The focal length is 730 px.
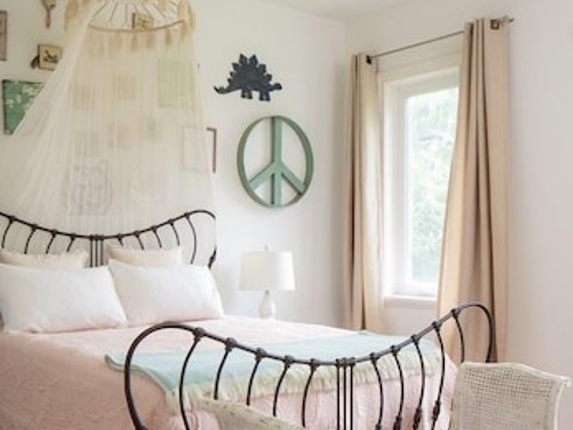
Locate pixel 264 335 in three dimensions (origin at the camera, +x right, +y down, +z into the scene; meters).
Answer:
(-0.10, 0.54, 3.25)

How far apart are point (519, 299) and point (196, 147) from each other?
6.57ft

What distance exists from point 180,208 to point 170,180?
0.87 feet

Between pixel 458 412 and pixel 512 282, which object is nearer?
pixel 458 412

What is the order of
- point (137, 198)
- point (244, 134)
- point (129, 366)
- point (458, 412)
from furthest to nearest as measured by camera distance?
point (244, 134), point (137, 198), point (458, 412), point (129, 366)

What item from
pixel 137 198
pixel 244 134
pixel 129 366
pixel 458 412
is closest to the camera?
pixel 129 366

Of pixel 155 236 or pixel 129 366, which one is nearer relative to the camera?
pixel 129 366

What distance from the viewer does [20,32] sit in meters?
3.89

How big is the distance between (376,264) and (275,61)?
4.98 feet

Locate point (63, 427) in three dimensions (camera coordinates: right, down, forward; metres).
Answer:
(-0.78, 0.74, 2.48)

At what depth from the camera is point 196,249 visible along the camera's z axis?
4.40 metres

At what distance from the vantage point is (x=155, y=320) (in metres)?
3.64

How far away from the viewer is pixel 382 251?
5010 mm

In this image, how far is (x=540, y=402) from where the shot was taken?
2.40 meters

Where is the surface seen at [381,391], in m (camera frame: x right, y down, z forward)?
(0.33, 0.62, 2.56)

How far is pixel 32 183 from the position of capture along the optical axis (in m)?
3.56

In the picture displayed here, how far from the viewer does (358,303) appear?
494cm

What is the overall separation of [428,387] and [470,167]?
73.1 inches

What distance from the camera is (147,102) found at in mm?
3738

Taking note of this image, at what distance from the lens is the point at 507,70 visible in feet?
14.1

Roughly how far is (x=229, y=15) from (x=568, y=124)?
2158 mm

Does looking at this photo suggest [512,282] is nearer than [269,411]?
No

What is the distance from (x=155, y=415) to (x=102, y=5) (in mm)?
2204
